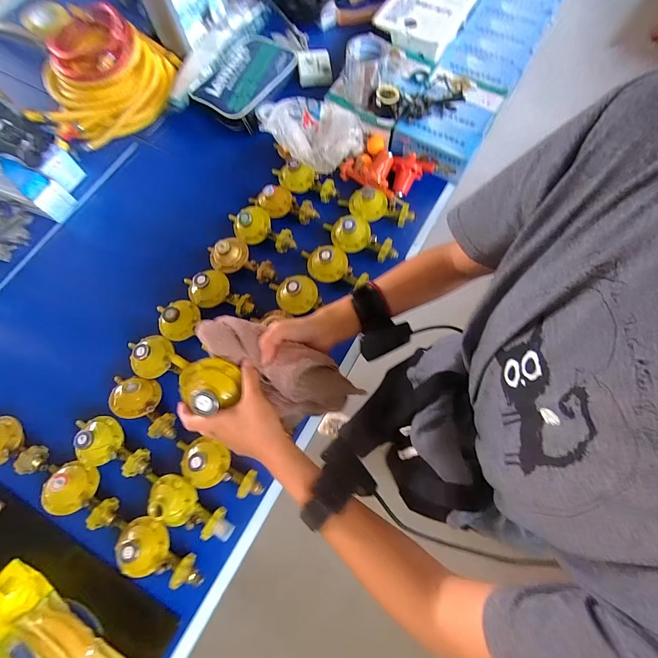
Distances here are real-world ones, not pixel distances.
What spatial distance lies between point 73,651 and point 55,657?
2.1 cm

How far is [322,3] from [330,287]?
84.5 cm

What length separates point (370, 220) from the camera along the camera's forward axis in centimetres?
72.1

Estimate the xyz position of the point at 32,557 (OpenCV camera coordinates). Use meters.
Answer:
(-0.551, 0.426, 0.601)

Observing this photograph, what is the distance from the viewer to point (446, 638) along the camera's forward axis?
253 millimetres

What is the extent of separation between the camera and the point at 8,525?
0.614 meters

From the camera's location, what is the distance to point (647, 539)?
151 millimetres

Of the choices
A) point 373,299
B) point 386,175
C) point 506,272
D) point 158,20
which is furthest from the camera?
point 158,20

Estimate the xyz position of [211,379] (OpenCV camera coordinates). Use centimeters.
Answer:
(-13.8, 6.0, 38.3)

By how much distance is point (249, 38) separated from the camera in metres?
0.883

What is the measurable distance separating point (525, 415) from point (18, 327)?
1008mm

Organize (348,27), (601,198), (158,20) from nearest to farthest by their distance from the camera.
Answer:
(601,198), (158,20), (348,27)

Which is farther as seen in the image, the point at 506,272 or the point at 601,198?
the point at 506,272

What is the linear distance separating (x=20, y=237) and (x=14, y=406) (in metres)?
0.382

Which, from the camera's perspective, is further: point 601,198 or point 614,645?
point 601,198

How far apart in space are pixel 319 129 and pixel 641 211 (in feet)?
2.143

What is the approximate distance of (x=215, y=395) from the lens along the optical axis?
37.4cm

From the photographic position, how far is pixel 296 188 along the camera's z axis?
0.750m

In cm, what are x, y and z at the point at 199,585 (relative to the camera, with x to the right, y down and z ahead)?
(-20.5, 40.7, 51.3)

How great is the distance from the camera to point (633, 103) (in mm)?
183

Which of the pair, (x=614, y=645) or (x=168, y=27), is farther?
(x=168, y=27)

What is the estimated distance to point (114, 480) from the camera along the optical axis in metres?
0.570

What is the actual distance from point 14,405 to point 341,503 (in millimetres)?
834
